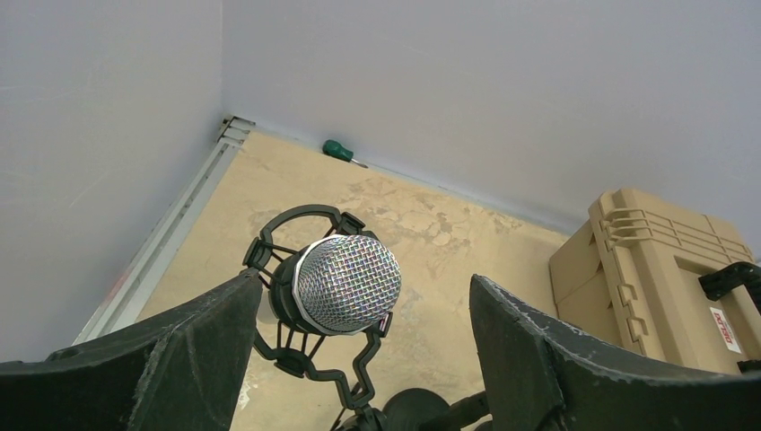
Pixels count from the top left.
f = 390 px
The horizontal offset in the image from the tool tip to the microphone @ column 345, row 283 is 11mm to the left.
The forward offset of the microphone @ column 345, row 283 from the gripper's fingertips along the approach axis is 17mm.
